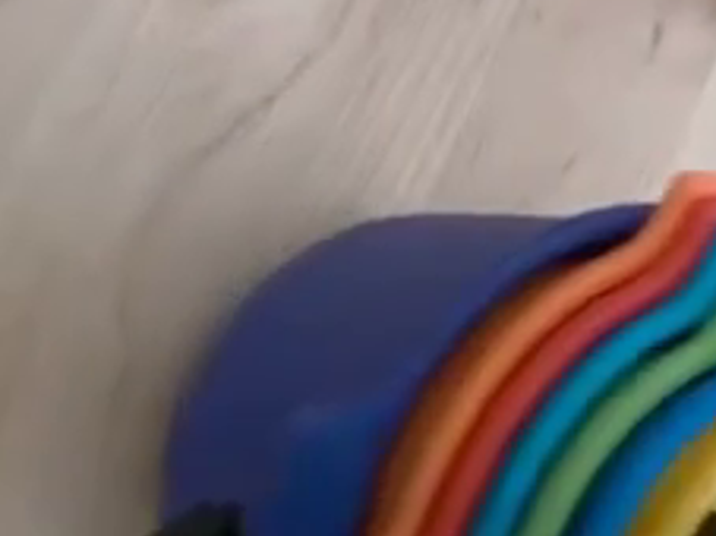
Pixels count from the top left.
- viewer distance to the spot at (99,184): 13.2 cm
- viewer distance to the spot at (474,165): 16.7 cm
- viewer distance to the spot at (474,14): 16.3 cm
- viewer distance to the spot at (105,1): 12.9 cm
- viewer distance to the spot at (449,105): 16.2 cm
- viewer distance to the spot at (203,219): 14.0 cm
